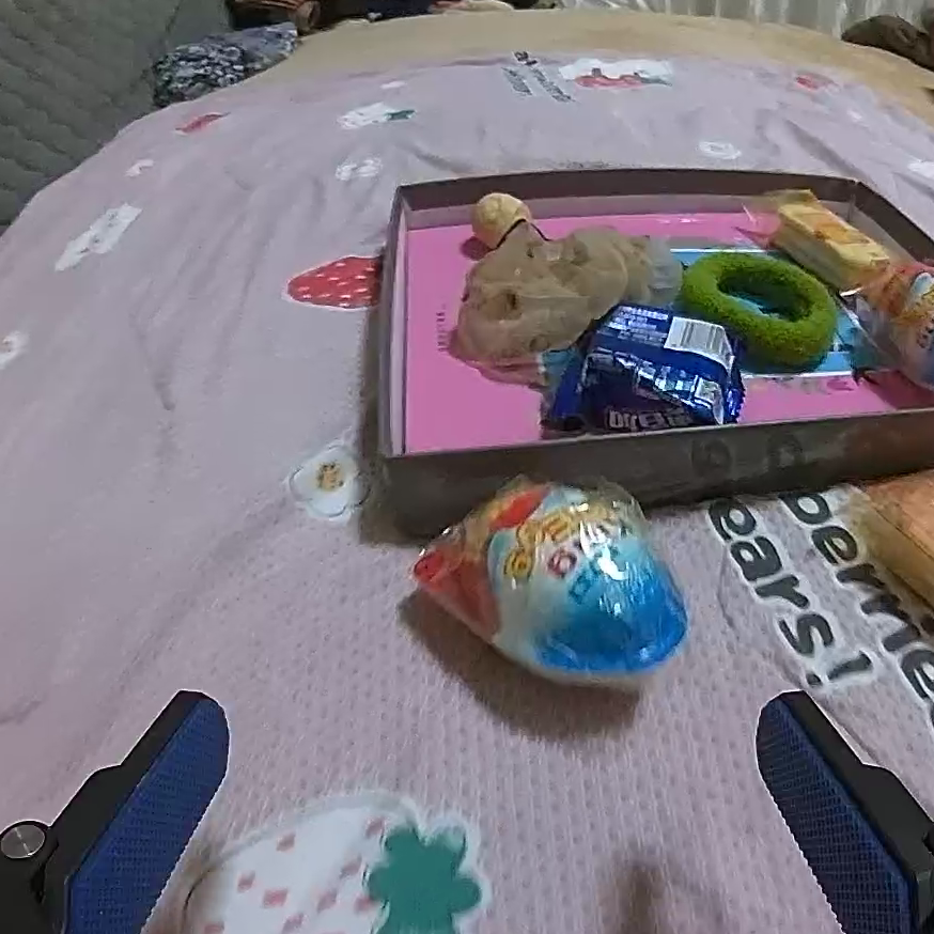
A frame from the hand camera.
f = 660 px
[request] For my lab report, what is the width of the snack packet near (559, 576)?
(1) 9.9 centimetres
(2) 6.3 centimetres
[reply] 2
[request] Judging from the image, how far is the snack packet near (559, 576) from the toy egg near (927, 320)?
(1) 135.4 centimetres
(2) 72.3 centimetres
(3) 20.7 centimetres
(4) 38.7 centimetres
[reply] 3
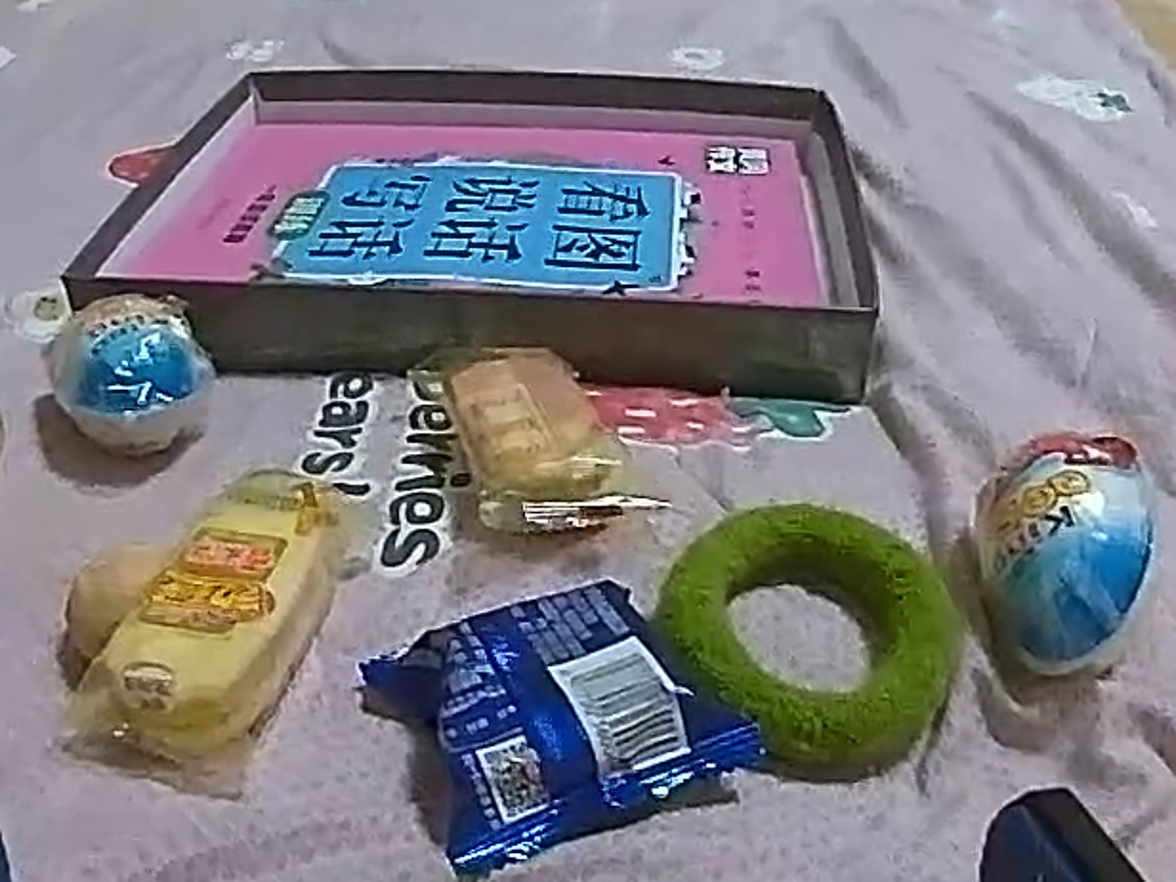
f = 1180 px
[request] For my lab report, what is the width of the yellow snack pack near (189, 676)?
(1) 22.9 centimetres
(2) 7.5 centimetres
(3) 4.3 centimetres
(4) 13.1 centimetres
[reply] 3
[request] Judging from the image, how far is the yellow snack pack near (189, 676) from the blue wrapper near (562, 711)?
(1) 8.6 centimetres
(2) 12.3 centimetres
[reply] 1
